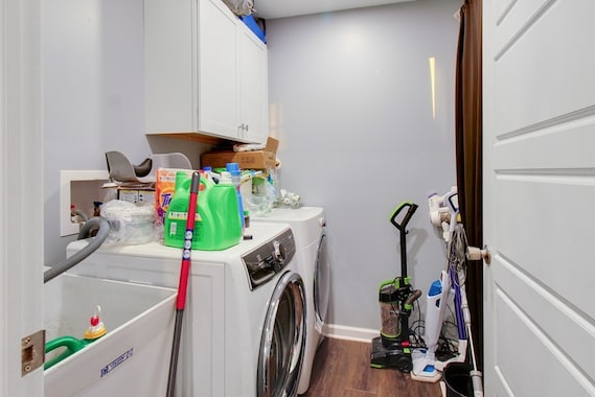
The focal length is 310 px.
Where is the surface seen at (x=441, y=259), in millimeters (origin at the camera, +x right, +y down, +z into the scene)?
(1069, 457, 2335)

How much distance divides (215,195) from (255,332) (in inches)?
19.2

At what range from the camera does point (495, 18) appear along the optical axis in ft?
3.75

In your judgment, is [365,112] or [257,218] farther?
[365,112]

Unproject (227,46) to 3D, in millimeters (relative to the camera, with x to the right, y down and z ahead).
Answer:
(-445, -960, 2003)

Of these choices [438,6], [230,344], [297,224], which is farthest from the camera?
[438,6]

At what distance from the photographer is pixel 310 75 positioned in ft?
8.39

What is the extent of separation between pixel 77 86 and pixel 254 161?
1064mm

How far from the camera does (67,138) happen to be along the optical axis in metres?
1.32

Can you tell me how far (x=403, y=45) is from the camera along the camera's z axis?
2.38 m

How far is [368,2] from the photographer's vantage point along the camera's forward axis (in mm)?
2360

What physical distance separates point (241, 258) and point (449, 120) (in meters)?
1.97

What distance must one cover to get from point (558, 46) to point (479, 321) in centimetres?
141

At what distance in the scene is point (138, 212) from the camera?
1.19 meters

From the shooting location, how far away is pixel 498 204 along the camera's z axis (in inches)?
43.2

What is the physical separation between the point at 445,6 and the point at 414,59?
397 mm

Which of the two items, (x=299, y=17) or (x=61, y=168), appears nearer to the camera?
(x=61, y=168)

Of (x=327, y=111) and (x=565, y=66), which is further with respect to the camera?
(x=327, y=111)

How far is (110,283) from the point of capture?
104 centimetres

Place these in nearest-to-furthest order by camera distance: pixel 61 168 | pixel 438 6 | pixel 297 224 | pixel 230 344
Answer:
pixel 230 344, pixel 61 168, pixel 297 224, pixel 438 6

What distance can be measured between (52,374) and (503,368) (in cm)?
127

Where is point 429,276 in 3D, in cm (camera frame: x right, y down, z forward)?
(99, 59, 236)

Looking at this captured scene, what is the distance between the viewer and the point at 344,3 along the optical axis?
7.79ft
